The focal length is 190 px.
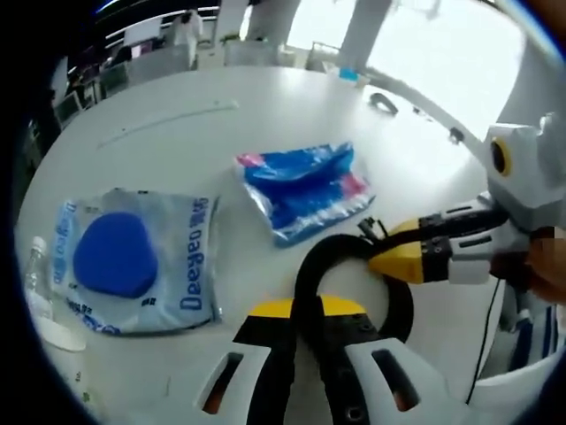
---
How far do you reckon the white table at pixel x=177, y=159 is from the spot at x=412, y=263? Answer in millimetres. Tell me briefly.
It's about 257 mm.
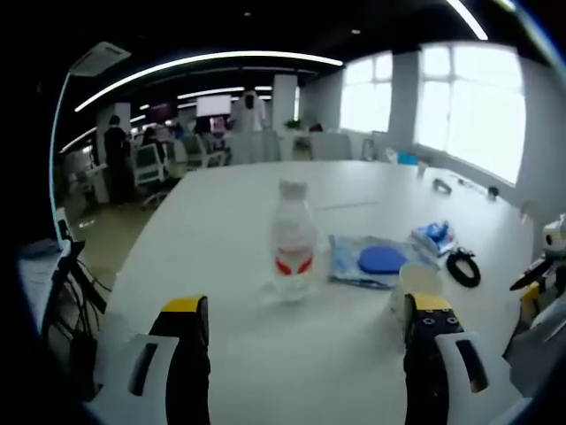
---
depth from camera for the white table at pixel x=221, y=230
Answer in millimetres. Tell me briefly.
Looks like 409 mm.
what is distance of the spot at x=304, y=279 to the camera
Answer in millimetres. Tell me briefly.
It's 237 mm away.
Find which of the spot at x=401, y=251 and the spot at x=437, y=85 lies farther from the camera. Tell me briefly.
The spot at x=437, y=85 is farther.
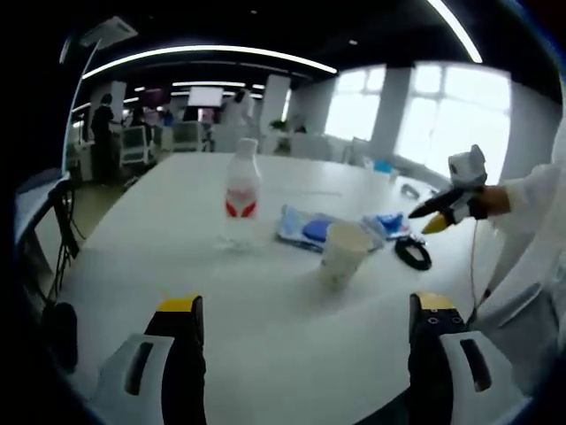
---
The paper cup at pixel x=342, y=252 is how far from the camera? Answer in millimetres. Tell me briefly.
The depth is 229 mm.
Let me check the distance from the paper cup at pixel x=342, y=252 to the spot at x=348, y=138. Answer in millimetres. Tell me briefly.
3858 mm or so.
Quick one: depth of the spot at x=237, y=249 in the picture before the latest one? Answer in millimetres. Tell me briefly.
About 357 mm from the camera.
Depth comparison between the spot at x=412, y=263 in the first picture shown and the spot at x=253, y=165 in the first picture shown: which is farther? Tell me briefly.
The spot at x=253, y=165 in the first picture shown is farther.
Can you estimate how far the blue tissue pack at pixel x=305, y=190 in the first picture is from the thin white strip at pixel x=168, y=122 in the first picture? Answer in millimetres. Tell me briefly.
Just about 272 mm.
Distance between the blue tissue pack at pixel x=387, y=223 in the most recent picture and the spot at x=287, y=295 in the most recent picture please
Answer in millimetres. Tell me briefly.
My estimate is 350 mm.
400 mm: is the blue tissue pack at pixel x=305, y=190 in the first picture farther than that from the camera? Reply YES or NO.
NO
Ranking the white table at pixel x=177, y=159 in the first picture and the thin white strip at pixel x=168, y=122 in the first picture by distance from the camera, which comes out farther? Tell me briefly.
I'd go with the thin white strip.
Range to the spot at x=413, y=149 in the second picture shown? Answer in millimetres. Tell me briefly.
About 2365 mm.
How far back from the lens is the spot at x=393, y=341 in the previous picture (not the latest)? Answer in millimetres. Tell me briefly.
Its depth is about 192 mm.
